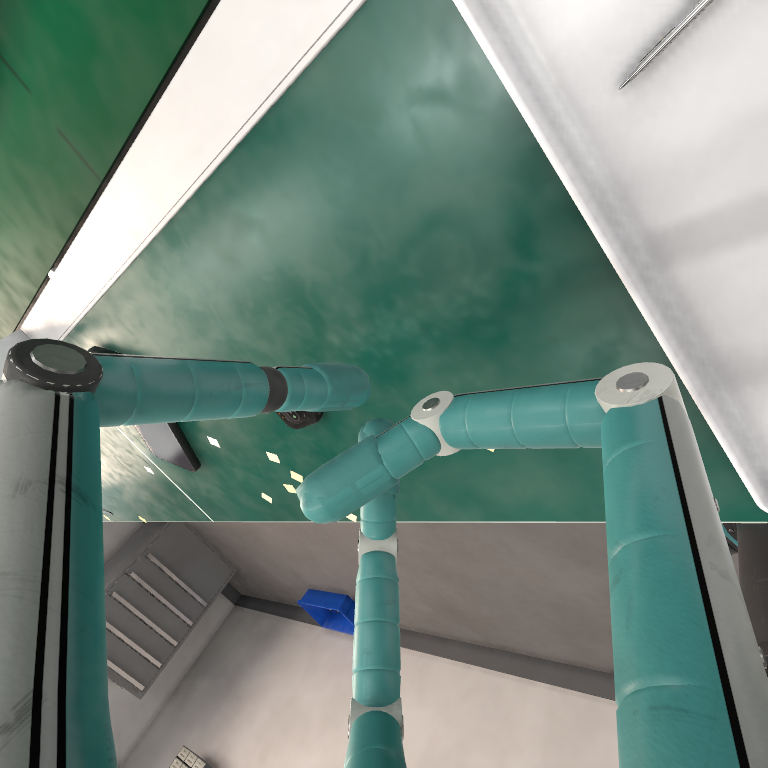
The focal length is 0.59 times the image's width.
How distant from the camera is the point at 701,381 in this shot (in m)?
0.199

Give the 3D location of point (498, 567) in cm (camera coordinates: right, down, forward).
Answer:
(45.3, 72.7, 185.5)

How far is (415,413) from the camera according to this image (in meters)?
0.128

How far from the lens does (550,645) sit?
2068 millimetres

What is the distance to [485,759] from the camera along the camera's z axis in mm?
2001

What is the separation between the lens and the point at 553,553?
1.628 m

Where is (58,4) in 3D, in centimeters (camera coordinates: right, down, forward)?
(-17.1, -19.9, 24.6)

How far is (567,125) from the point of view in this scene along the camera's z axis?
0.551 feet

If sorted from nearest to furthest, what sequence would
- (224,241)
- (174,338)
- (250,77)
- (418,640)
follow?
(250,77)
(224,241)
(174,338)
(418,640)

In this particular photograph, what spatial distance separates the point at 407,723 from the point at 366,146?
277.6cm

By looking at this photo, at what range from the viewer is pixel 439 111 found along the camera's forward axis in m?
0.190

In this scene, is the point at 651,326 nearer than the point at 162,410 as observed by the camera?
No

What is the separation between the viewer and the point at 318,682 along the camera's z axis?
2856 mm

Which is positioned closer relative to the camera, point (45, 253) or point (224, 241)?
point (224, 241)

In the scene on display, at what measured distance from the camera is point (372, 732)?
0.116m

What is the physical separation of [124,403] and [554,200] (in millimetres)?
175

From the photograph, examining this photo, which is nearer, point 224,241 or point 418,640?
point 224,241

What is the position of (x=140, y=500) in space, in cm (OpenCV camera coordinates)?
(-40.6, 19.4, 78.0)

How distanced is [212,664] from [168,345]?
402.0cm

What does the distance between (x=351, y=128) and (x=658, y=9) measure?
0.394 feet

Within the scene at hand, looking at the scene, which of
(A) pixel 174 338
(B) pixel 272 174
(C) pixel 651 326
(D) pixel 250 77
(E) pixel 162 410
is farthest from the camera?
(A) pixel 174 338

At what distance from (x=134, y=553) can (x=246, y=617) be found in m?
1.113

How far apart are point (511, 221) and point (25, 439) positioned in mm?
191
